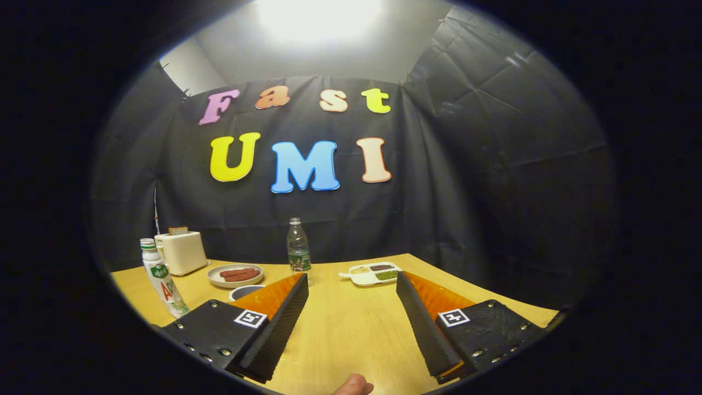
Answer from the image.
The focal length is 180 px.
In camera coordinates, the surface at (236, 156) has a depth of 79.7 centimeters.
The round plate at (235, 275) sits 43.8 centimeters from the camera.
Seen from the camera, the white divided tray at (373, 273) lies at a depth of 47.4 centimeters.
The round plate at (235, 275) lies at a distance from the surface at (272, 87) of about 125.5 centimeters.
